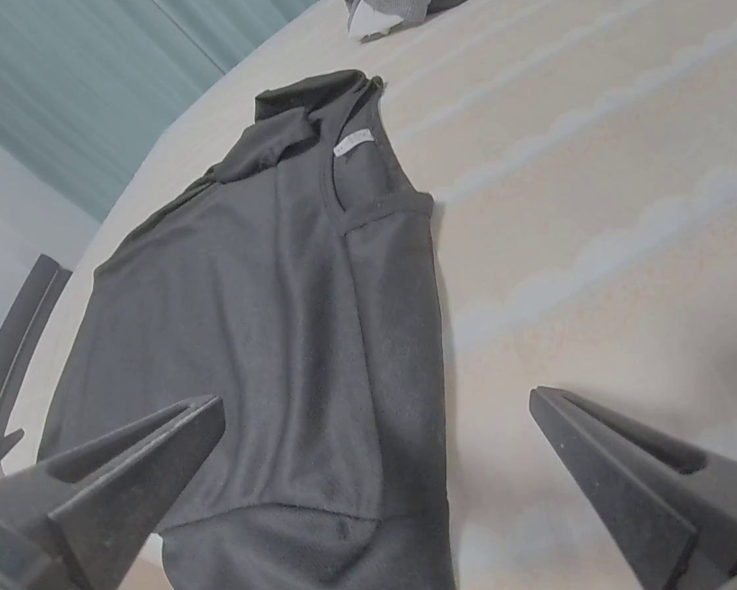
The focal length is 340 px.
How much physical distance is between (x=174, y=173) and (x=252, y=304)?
56.4cm

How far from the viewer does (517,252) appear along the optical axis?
0.139m

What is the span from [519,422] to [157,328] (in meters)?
0.310

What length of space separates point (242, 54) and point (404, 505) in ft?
6.018

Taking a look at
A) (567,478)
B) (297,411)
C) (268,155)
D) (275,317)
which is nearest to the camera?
(567,478)

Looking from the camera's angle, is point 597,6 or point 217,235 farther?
point 217,235

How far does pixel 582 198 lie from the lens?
12.9 cm

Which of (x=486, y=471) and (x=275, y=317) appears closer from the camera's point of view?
(x=486, y=471)

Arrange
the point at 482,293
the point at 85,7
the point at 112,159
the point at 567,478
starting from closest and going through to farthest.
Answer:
the point at 567,478 < the point at 482,293 < the point at 85,7 < the point at 112,159

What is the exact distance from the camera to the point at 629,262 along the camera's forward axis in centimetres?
10.8

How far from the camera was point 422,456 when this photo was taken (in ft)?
0.393

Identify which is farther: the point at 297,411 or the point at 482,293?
the point at 297,411

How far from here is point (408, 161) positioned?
0.686 ft

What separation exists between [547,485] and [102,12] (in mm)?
2189

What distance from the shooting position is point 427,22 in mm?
305

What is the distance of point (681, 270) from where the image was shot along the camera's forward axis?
9.5 cm

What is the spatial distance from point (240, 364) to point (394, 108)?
221 mm

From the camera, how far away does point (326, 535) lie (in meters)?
0.125

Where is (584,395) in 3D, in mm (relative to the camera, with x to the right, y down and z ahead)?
(70, 35, 102)

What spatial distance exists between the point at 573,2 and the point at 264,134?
30.8 cm

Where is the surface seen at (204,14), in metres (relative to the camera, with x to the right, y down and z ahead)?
(-0.780, -1.256, 1.151)

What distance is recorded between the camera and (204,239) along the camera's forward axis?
0.327 m

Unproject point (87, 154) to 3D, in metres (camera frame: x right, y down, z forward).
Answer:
(-1.893, -0.845, 1.750)
